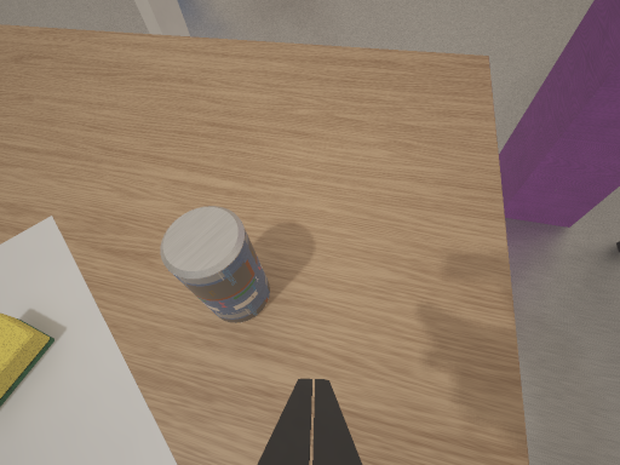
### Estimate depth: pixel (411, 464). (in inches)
Approx. 9.8 in

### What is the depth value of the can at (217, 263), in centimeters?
Approx. 22.0 cm

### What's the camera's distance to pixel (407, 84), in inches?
Approx. 20.6 in

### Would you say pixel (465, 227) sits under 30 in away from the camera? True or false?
True

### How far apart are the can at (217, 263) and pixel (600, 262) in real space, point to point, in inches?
Approx. 52.3 in

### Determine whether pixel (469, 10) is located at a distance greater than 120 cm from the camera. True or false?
True

